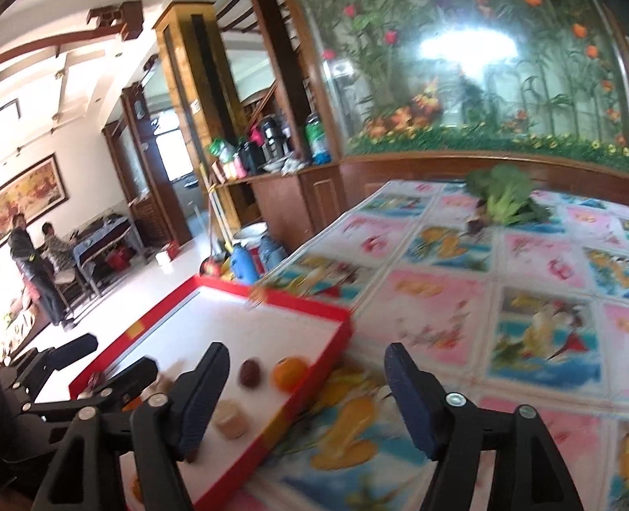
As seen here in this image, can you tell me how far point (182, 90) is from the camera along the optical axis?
66.28 inches

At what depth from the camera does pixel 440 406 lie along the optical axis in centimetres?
6.7

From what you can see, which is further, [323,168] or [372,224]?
[323,168]

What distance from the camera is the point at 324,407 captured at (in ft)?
0.596

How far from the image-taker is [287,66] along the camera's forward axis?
1.312 m

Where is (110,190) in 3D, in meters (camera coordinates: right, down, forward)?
(-3.458, -1.196, 3.518)

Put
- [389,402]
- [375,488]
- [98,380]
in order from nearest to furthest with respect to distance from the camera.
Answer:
[375,488] → [389,402] → [98,380]

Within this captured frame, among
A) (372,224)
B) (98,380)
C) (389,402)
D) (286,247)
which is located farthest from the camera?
(286,247)

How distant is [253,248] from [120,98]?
3.080m

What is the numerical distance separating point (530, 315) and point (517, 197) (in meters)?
0.226

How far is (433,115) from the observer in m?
1.061

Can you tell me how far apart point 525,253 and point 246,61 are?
5273 millimetres

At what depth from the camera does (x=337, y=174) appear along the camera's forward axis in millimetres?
1438

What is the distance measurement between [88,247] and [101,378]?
3.325m

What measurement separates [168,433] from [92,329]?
2839 millimetres

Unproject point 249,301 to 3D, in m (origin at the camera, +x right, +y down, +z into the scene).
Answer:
(-0.075, 0.052, 0.301)

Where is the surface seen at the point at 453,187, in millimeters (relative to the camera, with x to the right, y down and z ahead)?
(315, -158, 538)

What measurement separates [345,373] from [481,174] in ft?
1.224

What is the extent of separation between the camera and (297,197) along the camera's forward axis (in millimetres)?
1494

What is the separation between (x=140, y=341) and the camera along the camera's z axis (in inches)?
11.23

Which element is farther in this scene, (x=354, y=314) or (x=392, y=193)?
(x=392, y=193)

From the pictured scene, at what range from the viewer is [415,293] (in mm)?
278

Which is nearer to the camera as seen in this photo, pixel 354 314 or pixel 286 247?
pixel 354 314
